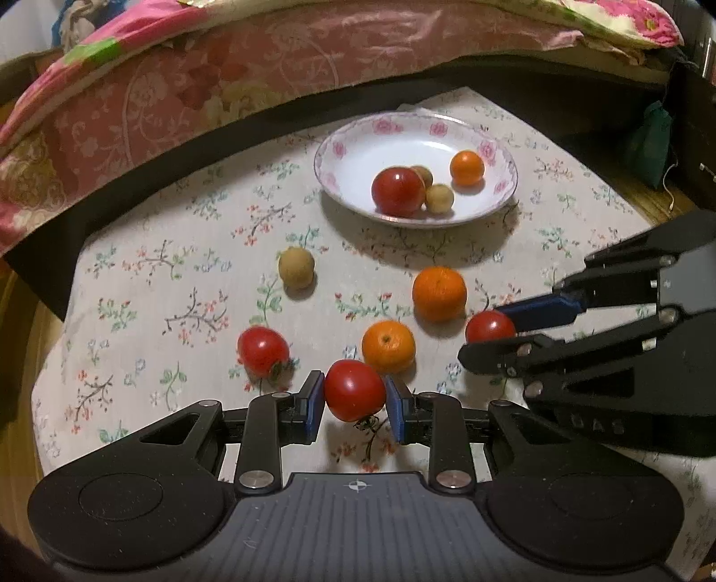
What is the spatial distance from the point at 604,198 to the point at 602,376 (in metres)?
0.316

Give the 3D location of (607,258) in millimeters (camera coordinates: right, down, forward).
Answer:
(128, -23, 135)

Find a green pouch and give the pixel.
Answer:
(651,139)

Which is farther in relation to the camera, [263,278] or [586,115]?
[586,115]

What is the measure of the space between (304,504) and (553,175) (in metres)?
0.383

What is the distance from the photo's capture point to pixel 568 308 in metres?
0.141

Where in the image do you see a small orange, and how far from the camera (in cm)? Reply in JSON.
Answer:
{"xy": [466, 167], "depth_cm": 26.8}

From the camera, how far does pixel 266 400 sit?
0.104 m

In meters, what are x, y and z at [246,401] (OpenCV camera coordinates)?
(-0.069, 0.061, 0.194)

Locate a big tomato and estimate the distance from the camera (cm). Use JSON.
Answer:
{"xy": [398, 190], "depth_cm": 24.0}

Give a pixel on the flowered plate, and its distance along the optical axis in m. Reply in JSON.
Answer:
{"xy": [371, 148], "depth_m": 0.323}

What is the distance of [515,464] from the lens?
0.062 meters

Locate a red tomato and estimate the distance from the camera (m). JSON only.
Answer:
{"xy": [353, 387], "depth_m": 0.139}

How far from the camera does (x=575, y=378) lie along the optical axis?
9.1cm

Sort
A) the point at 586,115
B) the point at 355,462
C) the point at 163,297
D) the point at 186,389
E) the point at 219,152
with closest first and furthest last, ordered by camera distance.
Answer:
the point at 355,462
the point at 186,389
the point at 163,297
the point at 219,152
the point at 586,115

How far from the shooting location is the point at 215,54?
25.5 centimetres

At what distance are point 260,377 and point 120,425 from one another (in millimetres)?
115

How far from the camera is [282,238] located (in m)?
0.272

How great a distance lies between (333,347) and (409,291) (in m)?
0.068

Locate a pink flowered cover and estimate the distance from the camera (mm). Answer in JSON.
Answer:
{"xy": [268, 67], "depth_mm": 288}

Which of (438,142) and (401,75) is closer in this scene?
(438,142)

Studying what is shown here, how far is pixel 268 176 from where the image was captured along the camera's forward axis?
1.067ft

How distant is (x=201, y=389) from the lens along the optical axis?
199 millimetres
